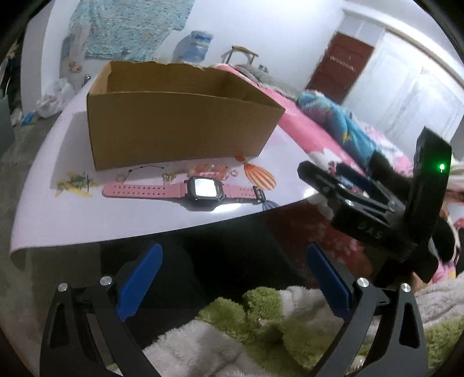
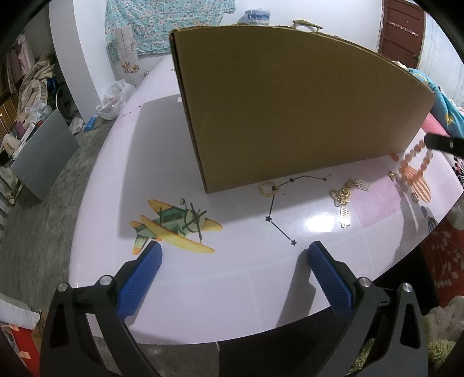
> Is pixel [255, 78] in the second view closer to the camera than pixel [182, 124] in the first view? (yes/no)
yes
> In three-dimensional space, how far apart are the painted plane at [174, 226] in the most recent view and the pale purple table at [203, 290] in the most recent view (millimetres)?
about 52 millimetres
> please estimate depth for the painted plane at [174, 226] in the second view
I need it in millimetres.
about 127 millimetres
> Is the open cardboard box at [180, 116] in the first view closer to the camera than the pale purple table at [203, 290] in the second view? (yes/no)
no
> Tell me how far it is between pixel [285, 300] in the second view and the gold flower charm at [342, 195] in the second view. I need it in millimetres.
about 101 millimetres
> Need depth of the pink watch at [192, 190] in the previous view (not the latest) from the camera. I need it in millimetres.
about 225 millimetres
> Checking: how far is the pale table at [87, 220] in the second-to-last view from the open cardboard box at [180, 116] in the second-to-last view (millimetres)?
about 173 millimetres
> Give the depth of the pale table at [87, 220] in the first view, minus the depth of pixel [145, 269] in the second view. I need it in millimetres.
68 millimetres
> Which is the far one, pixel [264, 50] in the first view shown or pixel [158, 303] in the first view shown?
pixel [264, 50] in the first view shown
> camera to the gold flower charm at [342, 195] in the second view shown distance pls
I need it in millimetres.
about 136 millimetres
